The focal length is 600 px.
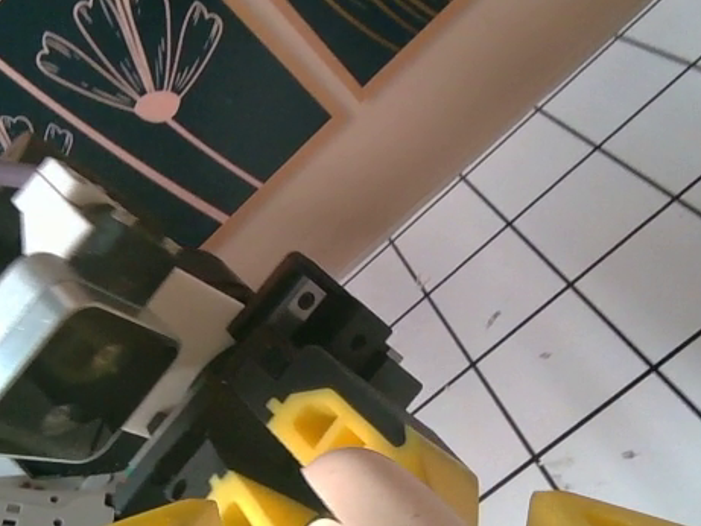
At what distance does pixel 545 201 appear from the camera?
21.22 inches

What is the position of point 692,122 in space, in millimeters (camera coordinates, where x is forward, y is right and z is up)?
(483, 274, 113)

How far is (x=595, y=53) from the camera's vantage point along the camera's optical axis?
60.7 centimetres

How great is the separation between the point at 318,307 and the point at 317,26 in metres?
0.474

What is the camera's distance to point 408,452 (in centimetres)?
14.1

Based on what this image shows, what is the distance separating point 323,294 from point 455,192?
1.504ft

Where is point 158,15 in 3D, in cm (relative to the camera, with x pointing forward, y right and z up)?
(55.4, -17.2, 22.1)

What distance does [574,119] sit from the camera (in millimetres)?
573

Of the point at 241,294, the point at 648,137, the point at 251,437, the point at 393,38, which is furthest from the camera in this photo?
the point at 393,38

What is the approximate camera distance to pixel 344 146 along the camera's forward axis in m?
0.670

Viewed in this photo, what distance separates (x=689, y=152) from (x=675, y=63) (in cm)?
10.9

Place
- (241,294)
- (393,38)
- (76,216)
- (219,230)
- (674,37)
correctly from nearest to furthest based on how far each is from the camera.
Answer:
(76,216)
(241,294)
(674,37)
(393,38)
(219,230)

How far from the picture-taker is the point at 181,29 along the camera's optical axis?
0.565 m

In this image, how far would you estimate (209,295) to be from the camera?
0.598 ft

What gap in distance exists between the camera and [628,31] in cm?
59.2

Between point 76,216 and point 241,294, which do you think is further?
point 241,294

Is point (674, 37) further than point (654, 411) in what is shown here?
Yes

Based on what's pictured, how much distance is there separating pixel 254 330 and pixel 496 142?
507mm

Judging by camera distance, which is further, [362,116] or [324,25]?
[362,116]

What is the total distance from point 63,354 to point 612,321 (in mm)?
394

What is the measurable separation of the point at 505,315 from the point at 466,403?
81 millimetres

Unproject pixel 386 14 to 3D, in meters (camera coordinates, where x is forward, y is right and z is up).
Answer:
(0.611, 0.036, 0.246)

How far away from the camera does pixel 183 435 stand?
0.175m
